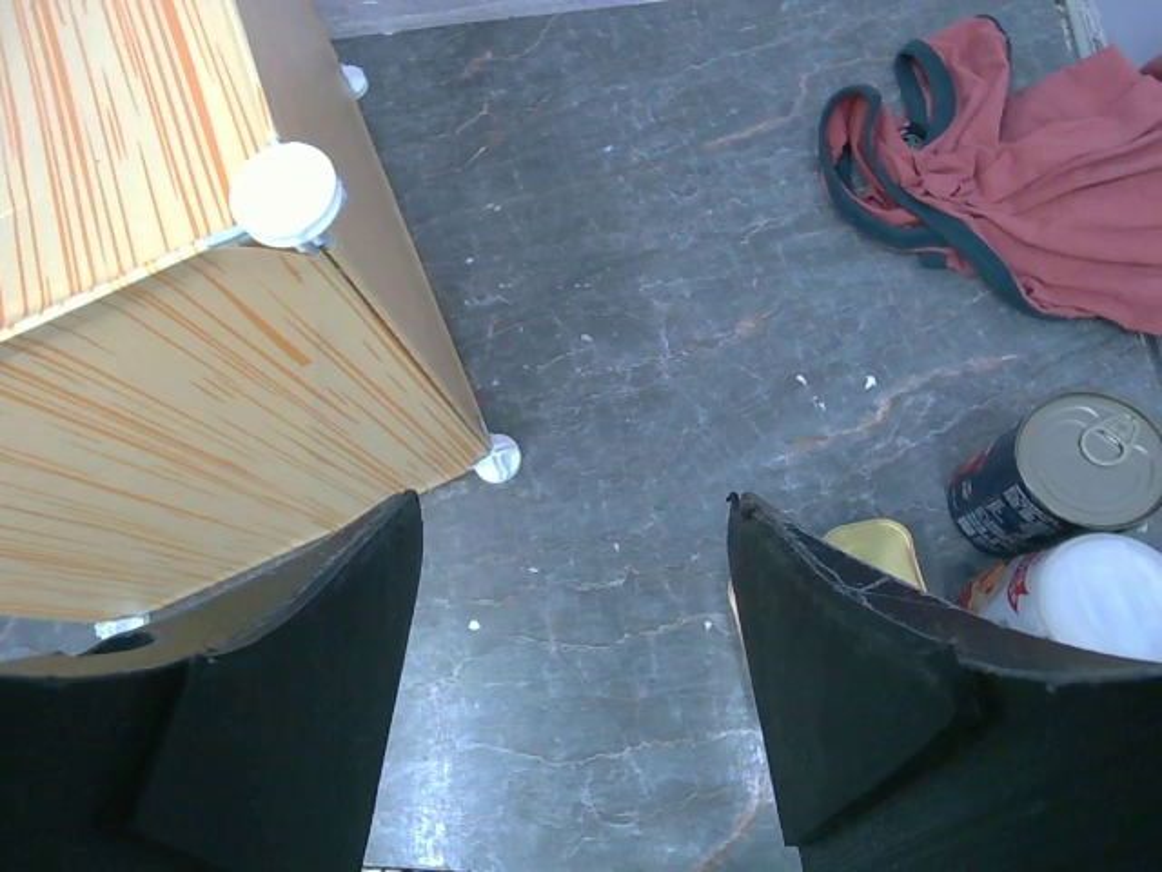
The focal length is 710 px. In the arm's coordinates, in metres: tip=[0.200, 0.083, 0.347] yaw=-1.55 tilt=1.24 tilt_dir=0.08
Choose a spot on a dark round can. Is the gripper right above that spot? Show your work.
Dark round can: at (1075, 467)
Spot straight below the gripper: (656, 638)
Error right in the picture ≈ 0.225 m
Error up in the picture ≈ 0.074 m
Picture right, in the arm's axes = (cos(yaw), sin(yaw)) = (cos(-1.55), sin(-1.55)) = (0.021, -1.000)
Picture up, in the arm's axes = (-sin(yaw), cos(yaw)) = (1.000, 0.021)
Move = error right × picture right + error up × picture up = 0.225 × (0.021, -1.000) + 0.074 × (1.000, 0.021) = (0.079, -0.223) m
Goal = tip + move = (0.200, 0.083) + (0.079, -0.223) = (0.279, -0.140) m
Distance to move = √(0.079² + (-0.223)²) = 0.237 m
Lined up (within 0.02 m)? 0.237 ≥ 0.02, so no
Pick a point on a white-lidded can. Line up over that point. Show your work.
White-lidded can: at (1086, 591)
Spot straight below the gripper: (656, 638)
Error right in the picture ≈ 0.208 m
Error up in the picture ≈ 0.010 m
Picture right, in the arm's axes = (cos(yaw), sin(yaw)) = (cos(-1.55), sin(-1.55)) = (0.021, -1.000)
Picture up, in the arm's axes = (-sin(yaw), cos(yaw)) = (1.000, 0.021)
Move = error right × picture right + error up × picture up = 0.208 × (0.021, -1.000) + 0.010 × (1.000, 0.021) = (0.014, -0.208) m
Goal = tip + move = (0.200, 0.083) + (0.014, -0.208) = (0.214, -0.125) m
Distance to move = √(0.014² + (-0.208)²) = 0.208 m
Lined up already (within 0.02 m)? 0.208 ≥ 0.02, so no
